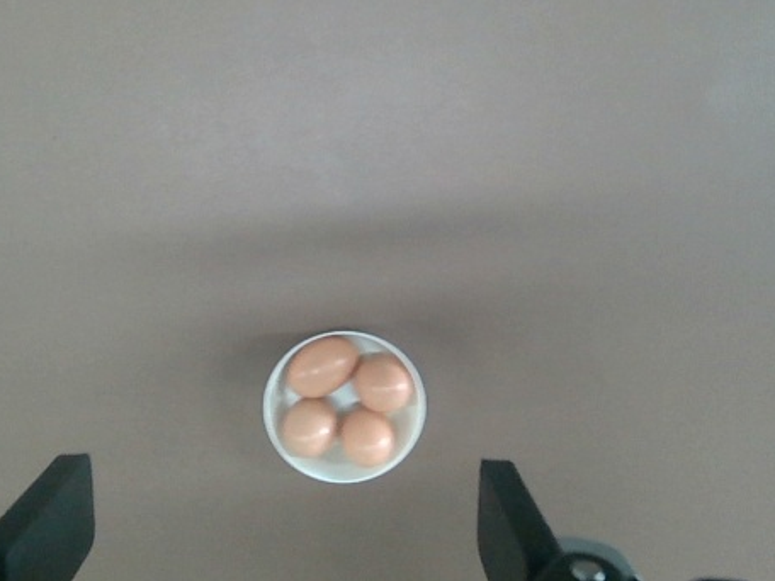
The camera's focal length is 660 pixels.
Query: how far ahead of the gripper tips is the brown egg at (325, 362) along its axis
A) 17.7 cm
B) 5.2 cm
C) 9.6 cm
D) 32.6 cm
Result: D
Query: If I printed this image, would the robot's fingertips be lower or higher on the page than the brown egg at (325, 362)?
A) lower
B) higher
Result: A
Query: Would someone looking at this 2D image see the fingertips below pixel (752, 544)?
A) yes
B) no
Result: B
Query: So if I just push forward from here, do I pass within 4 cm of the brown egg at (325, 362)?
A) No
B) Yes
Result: A
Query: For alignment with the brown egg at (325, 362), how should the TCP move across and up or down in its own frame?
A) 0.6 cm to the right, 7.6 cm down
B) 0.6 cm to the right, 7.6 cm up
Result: A
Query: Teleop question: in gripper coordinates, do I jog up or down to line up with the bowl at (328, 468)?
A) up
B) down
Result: B
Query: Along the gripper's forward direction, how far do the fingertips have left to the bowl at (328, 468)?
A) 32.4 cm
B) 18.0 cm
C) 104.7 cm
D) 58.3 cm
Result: A
